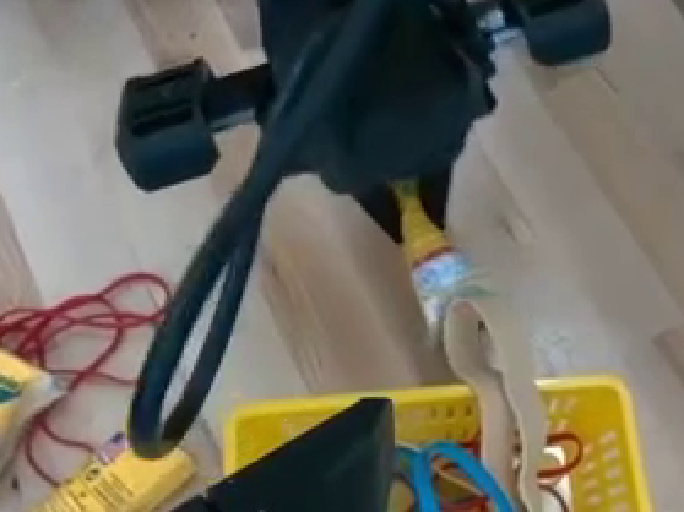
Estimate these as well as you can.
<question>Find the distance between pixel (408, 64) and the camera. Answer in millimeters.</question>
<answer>approx. 233 mm</answer>
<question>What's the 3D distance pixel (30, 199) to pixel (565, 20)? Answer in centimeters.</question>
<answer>approx. 26.7 cm</answer>
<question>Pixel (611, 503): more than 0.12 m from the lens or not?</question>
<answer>yes</answer>
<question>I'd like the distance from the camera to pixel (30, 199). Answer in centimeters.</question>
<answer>approx. 41.6 cm</answer>
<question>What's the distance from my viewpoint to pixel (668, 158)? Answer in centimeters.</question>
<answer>approx. 40.4 cm</answer>
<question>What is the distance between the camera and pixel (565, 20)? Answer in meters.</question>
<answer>approx. 0.280 m</answer>
